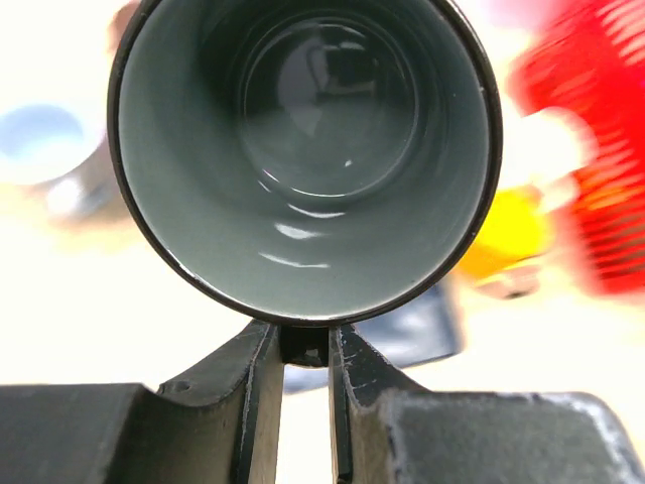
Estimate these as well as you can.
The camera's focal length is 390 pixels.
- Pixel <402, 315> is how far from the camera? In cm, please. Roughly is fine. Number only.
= 44
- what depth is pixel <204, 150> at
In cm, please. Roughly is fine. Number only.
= 12
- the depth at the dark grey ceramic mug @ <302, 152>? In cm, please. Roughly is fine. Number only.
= 14
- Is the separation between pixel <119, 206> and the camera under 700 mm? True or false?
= true
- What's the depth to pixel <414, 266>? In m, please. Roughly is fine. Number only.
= 0.11
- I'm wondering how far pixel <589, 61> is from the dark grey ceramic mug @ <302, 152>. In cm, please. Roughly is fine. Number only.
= 54
